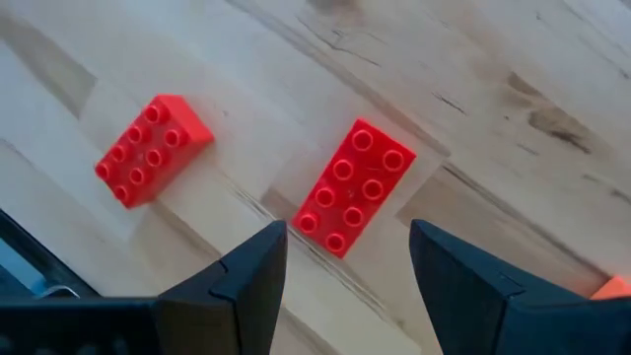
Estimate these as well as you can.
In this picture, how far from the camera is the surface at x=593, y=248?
That's 151 mm.

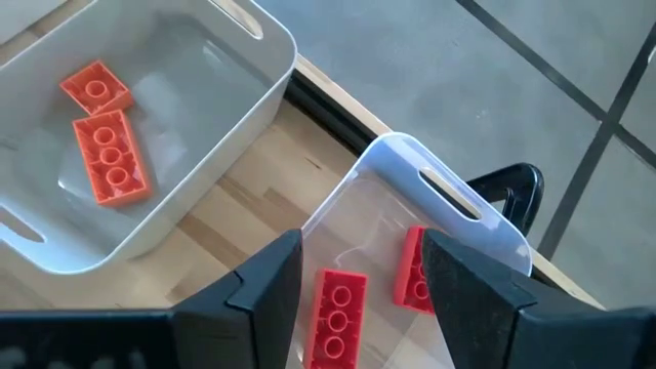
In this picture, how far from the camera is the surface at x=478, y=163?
That's 1337 mm.

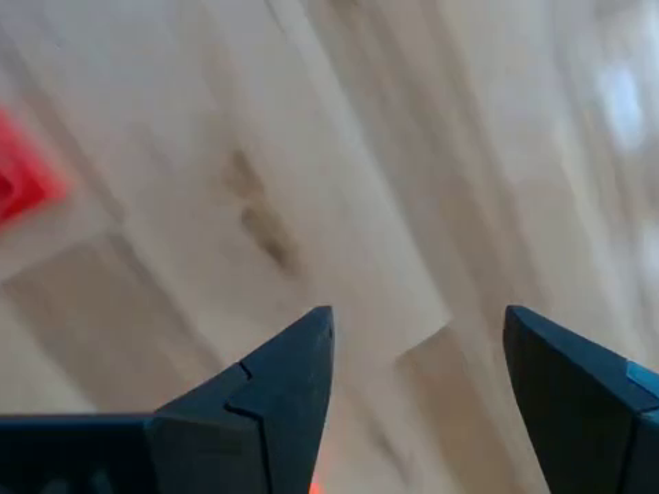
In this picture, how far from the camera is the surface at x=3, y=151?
That's 129 mm.

